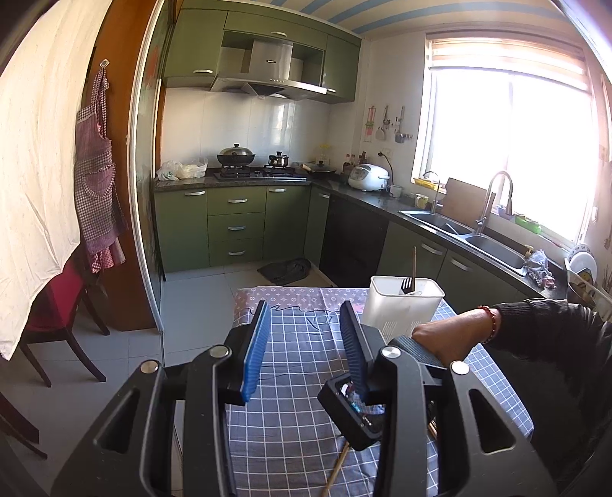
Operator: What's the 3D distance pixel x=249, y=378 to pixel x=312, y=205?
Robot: I'd say 195.2cm.
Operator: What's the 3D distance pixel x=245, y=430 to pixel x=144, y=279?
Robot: I'd say 108.7cm.
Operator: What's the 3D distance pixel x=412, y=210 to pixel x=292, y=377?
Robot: I'd say 133.7cm.
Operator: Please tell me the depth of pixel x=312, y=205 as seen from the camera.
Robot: Pixel x=312, y=205 sits about 197.6cm away.
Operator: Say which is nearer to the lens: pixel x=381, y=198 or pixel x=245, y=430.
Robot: Looks like pixel x=245, y=430.
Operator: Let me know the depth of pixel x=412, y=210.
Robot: Roughly 139.6cm from the viewpoint.
